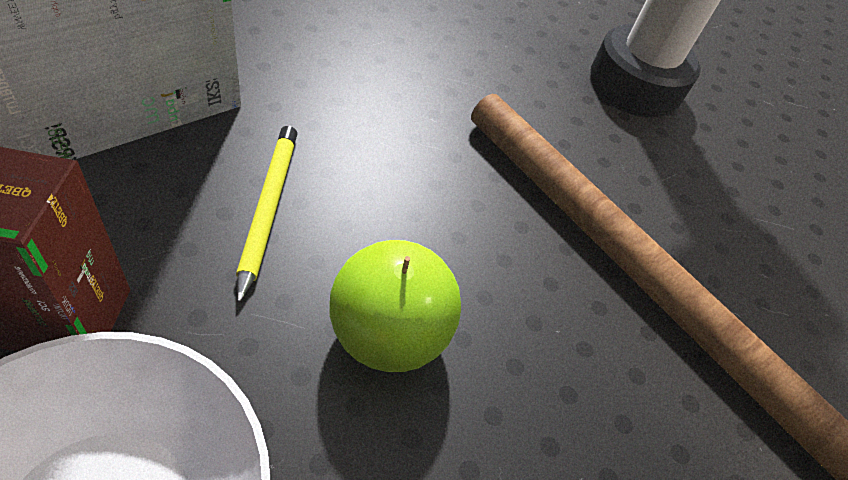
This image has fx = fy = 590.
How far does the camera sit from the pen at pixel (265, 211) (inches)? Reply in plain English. The camera depth at the pen at pixel (265, 211) is 12.9 inches.
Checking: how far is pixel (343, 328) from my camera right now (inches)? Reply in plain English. The camera is separated from pixel (343, 328) by 10.4 inches.
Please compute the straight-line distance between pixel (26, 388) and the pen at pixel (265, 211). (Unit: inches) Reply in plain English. In the real scene, pixel (26, 388) and the pen at pixel (265, 211) are separated by 5.4 inches, point to point.
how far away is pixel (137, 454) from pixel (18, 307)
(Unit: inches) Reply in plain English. Pixel (18, 307) and pixel (137, 454) are 3.0 inches apart.
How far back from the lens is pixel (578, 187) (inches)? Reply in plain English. Along the camera's viewing axis, pixel (578, 187) is 14.3 inches out.
